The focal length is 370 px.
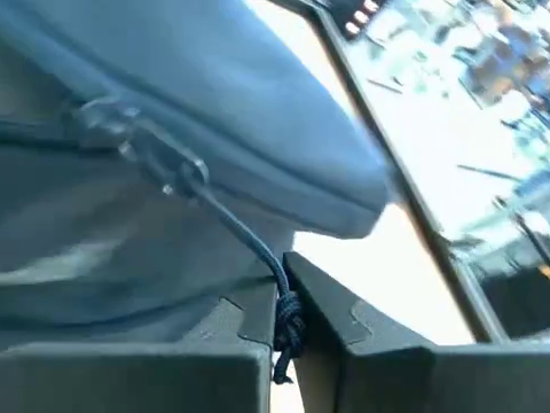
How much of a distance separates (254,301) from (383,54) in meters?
3.800

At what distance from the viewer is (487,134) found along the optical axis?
10.459 feet

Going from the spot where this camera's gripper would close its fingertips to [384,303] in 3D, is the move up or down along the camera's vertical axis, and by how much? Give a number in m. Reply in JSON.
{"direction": "down", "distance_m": 0.065}

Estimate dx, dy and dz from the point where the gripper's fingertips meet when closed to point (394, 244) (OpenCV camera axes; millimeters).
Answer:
(115, 20, 271)

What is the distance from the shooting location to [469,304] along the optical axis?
1.249ft

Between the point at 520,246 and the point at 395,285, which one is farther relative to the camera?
the point at 520,246

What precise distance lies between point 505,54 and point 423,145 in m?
0.924

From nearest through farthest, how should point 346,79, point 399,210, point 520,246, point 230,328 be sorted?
point 230,328, point 399,210, point 346,79, point 520,246

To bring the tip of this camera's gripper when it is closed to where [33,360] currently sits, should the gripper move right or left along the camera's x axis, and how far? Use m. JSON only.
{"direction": "left", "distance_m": 0.026}

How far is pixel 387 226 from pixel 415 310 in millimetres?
88

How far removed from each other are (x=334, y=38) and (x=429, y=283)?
14.63 inches

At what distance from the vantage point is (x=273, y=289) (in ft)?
0.261

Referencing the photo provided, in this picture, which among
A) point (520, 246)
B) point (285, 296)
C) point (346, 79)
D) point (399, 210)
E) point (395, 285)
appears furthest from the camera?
point (520, 246)

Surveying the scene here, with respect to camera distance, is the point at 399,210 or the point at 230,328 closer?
the point at 230,328

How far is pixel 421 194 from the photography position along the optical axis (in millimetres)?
436

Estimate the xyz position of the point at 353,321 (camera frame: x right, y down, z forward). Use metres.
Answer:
(0.014, 0.020, 0.066)

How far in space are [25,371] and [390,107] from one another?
341.4 cm

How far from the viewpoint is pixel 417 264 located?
38.6 centimetres

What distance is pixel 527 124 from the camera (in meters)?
3.001

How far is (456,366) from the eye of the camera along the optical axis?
3.5 cm

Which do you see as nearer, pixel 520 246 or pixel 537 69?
pixel 520 246

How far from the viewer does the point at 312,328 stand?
73 millimetres

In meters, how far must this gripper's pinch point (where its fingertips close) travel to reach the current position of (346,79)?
0.465

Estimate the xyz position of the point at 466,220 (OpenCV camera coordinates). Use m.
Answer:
(1.411, 0.106, 2.815)

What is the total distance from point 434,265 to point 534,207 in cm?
255.4

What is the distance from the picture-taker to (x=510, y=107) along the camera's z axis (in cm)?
308.2

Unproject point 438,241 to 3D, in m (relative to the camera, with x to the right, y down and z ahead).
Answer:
(0.175, 0.038, 0.409)
